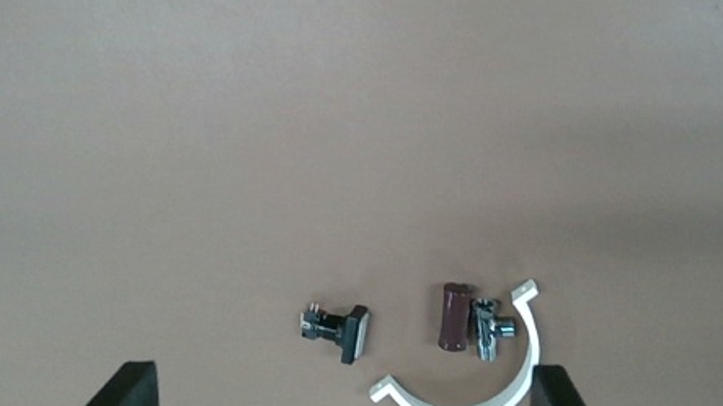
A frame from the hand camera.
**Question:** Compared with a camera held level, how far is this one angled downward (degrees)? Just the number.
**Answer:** 76

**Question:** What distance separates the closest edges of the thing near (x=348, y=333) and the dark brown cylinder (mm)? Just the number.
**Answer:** 69

